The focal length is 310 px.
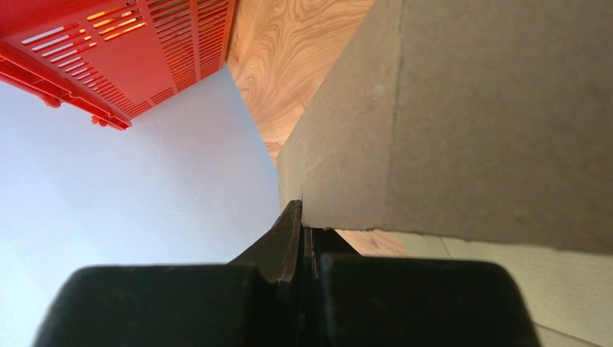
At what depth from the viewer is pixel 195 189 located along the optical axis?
685 millimetres

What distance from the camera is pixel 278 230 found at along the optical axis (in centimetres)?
10.5

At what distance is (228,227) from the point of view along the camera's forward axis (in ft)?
2.330

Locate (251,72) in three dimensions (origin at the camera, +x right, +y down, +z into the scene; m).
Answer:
(-0.085, -0.161, 0.502)

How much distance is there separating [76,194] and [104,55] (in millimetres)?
423

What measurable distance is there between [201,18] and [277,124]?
0.626 ft

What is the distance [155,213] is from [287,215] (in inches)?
24.82

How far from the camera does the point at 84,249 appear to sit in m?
0.628

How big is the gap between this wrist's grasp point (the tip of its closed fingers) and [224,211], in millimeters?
587

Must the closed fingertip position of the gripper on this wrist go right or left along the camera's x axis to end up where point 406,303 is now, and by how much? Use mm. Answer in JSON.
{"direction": "right", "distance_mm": 16}

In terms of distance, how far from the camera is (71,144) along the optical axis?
24.09 inches

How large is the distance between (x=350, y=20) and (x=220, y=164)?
1.763 ft

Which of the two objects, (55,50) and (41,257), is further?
(41,257)

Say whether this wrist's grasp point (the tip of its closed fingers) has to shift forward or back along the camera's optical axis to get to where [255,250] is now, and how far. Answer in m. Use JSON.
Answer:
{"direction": "back", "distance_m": 0.062}

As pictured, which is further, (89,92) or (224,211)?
(224,211)

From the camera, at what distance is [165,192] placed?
2.190 feet

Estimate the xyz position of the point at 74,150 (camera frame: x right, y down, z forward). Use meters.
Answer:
(-0.457, -0.043, 0.614)

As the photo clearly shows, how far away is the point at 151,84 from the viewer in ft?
1.595

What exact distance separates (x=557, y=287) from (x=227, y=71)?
66.4 centimetres

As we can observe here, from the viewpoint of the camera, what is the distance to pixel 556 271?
0.160 metres

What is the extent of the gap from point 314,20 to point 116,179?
22.44 inches

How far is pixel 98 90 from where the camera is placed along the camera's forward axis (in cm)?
39.0

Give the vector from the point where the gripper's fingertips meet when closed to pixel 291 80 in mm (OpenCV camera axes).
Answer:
(-8, -125, 215)

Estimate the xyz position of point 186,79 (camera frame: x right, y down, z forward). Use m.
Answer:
(-0.213, -0.169, 0.564)

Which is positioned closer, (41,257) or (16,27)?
(16,27)

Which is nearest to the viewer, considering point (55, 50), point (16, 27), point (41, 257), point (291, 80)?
point (16, 27)

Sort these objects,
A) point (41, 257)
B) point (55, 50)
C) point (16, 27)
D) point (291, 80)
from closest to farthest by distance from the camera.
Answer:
point (16, 27)
point (55, 50)
point (291, 80)
point (41, 257)
